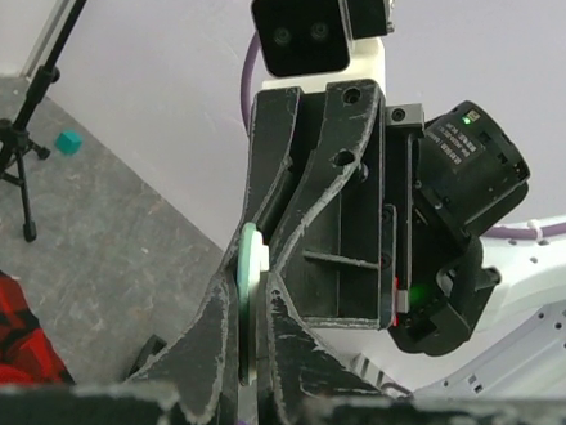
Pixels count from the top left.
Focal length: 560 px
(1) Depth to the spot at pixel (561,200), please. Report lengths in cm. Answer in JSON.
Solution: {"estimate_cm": 75.9}
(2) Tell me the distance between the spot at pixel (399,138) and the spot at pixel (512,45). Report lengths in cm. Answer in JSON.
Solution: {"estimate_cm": 57.9}
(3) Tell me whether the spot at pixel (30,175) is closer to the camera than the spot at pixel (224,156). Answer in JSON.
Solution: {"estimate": true}
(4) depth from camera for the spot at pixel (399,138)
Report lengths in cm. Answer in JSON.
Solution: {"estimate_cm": 24.4}
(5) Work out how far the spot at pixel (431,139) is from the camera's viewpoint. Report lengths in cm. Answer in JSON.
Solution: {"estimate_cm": 30.2}
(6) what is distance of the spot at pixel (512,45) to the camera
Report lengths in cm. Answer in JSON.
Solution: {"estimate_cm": 73.4}
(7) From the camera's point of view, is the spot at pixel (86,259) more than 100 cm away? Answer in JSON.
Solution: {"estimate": false}
